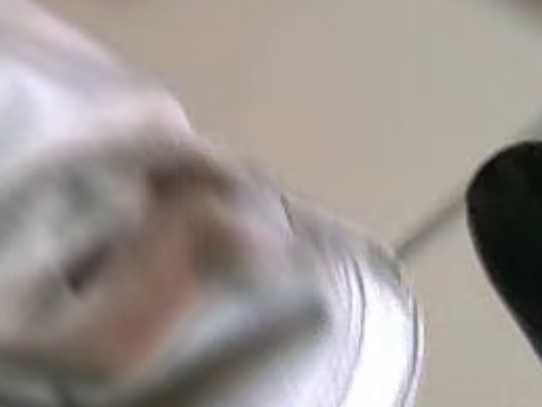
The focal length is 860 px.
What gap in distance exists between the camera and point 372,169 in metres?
0.300

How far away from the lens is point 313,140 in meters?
0.296

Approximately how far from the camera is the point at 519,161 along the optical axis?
101mm

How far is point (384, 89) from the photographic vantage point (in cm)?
27.7

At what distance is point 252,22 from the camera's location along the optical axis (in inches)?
10.50

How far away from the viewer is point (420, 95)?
0.277 meters

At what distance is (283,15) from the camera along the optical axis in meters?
0.263

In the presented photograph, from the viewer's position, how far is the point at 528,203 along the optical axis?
0.318 ft

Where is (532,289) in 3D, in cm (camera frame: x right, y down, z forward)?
(2.8, 0.9, 9.9)

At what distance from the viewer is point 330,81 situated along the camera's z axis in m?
0.279
